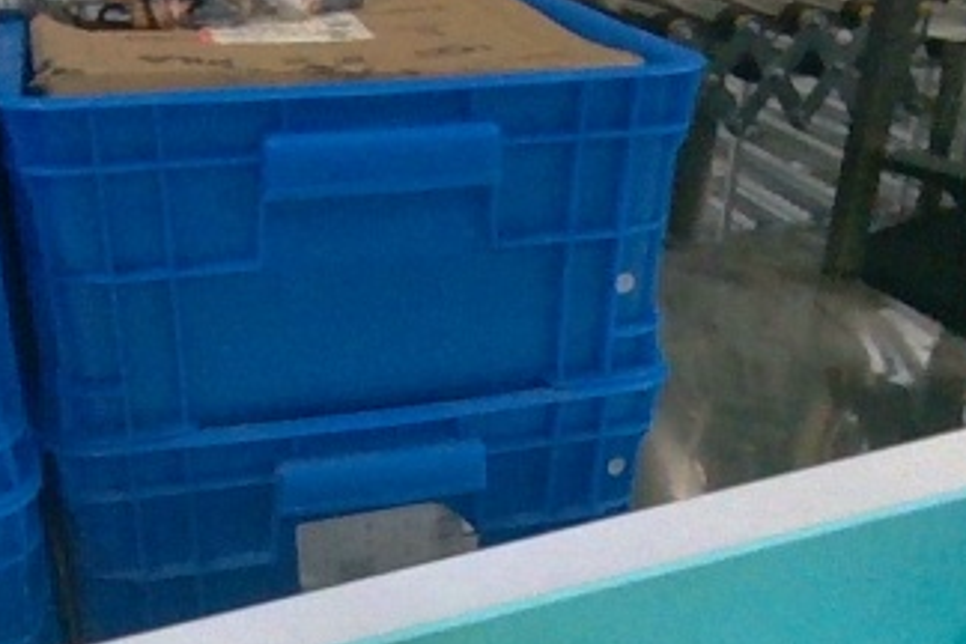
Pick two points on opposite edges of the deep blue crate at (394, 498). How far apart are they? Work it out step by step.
Actual size ≈ 30.0 cm
Edge pixels: (71, 546), (634, 463)
Size in the image = √((634 − 71)² + (546 − 463)²) = 569 px
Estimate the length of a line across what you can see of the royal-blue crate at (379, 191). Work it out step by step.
Actual size ≈ 30.5 cm
Edge pixels: (22, 243), (674, 149)
Size in the image = √((674 − 22)² + (243 − 149)²) = 659 px
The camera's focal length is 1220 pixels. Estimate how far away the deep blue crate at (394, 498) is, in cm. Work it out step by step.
Depth = focal length × actual size / size in the image = 1220 × 30.0 / 569 = 64.3 cm
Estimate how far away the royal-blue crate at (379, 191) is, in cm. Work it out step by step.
Depth = focal length × actual size / size in the image = 1220 × 30.5 / 659 = 56.5 cm
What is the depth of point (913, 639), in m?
0.447
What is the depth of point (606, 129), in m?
0.561
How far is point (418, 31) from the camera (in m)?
0.689
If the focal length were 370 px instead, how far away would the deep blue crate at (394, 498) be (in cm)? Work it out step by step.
Depth = focal length × actual size / size in the image = 370 × 30.0 / 569 = 19.5 cm
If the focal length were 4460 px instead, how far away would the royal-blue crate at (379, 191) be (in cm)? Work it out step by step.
Depth = focal length × actual size / size in the image = 4460 × 30.5 / 659 = 206.4 cm
